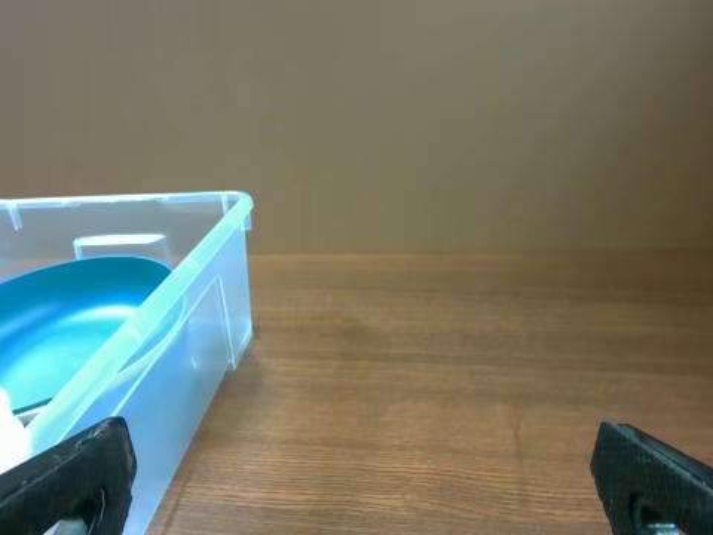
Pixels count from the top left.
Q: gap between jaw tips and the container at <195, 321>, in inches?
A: 10.4
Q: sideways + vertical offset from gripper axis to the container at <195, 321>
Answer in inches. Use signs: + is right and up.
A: (-4.9, -3.9)
